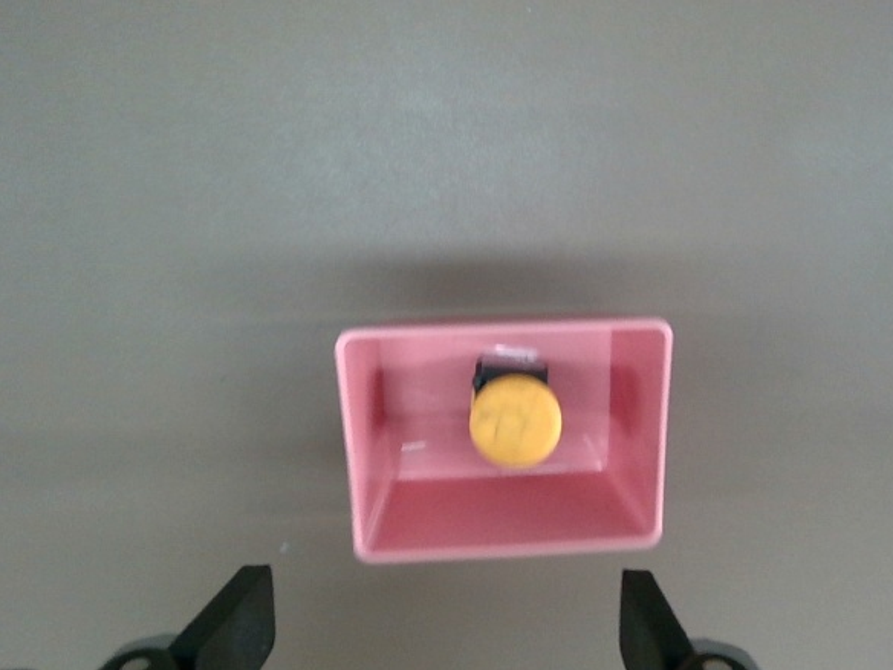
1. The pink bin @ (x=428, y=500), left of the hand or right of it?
Should be left.
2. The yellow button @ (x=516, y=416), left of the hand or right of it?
Should be right.
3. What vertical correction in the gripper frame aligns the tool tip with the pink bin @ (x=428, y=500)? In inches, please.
The gripper should go 1 in down.
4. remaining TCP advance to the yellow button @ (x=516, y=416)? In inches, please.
3 in.
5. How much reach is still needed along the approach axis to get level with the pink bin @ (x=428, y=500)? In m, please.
0.15 m forward.
